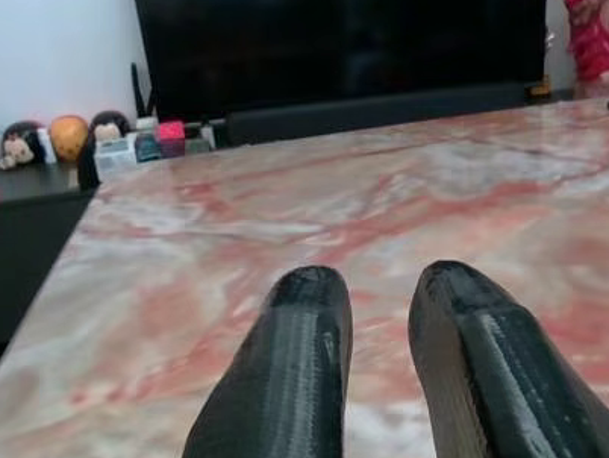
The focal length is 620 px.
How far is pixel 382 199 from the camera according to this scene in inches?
24.54

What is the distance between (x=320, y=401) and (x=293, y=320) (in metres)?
0.015

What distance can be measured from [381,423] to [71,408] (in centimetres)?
18.4

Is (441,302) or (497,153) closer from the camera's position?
(441,302)

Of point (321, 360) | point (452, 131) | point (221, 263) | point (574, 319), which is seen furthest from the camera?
point (452, 131)

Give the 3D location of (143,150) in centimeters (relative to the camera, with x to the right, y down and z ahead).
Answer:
(-35.5, -17.2, 137.8)

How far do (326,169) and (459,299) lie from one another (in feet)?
2.220

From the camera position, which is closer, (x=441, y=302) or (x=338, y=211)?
(x=441, y=302)

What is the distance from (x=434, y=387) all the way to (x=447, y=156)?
0.678 m

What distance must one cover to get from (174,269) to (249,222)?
10.8 cm

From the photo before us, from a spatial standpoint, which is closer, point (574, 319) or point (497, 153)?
point (574, 319)

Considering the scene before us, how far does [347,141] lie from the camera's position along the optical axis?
878 mm

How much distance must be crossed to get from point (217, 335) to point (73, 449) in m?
0.119

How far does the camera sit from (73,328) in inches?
18.01

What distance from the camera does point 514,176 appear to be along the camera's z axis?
640mm

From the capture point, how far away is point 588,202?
21.73 inches

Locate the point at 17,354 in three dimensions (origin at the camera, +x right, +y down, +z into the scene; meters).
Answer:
(-0.199, 0.087, 0.433)

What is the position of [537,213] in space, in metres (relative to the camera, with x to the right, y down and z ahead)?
(0.210, -0.014, 0.543)

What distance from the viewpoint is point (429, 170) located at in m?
0.693

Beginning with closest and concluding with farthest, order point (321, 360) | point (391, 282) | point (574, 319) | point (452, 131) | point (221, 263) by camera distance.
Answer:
point (321, 360)
point (574, 319)
point (391, 282)
point (221, 263)
point (452, 131)

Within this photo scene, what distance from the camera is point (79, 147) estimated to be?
5.274 ft

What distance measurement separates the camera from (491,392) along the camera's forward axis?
0.065 metres

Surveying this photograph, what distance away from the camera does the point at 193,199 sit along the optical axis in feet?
2.330
